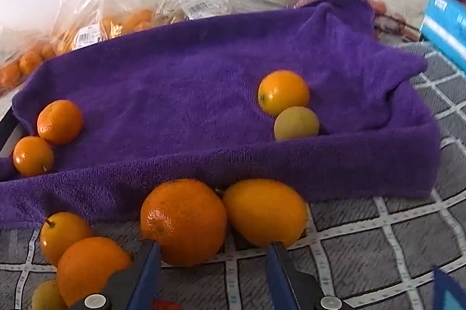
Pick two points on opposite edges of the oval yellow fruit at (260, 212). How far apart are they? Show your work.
Actual span ~ 3.7 cm
Endpoints: (227, 213), (308, 211)
Span in pixels = sqrt((308 - 227)**2 + (213 - 211)**2) = 81 px
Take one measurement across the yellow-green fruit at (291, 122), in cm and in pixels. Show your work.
Actual span ~ 2.6 cm
Endpoints: (273, 125), (318, 119)
Span in pixels = sqrt((318 - 273)**2 + (125 - 119)**2) = 45 px
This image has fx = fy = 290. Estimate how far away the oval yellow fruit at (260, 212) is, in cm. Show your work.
Depth = focal length * actual span / span in pixels = 290 * 3.7 / 81 = 13.2 cm
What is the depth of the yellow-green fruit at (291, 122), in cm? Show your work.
Depth = focal length * actual span / span in pixels = 290 * 2.6 / 45 = 16.8 cm
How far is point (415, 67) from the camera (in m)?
0.15
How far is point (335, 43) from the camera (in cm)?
22.4
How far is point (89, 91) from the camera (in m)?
0.27
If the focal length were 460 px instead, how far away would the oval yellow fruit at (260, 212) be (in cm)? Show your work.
Depth = focal length * actual span / span in pixels = 460 * 3.7 / 81 = 21.0 cm
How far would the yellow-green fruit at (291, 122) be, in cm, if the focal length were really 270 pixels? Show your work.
Depth = focal length * actual span / span in pixels = 270 * 2.6 / 45 = 15.6 cm
